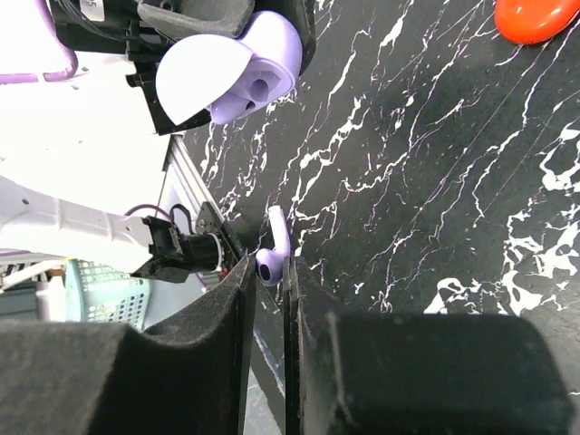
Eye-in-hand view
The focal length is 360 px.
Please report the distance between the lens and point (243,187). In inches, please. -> roughly 21.3 in
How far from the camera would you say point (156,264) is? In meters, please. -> roughly 0.483 m
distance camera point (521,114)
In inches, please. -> roughly 9.7 in
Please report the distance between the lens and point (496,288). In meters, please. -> roughly 0.261 m
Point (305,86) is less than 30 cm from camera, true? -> no
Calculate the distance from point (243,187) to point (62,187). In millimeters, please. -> roughly 421 mm
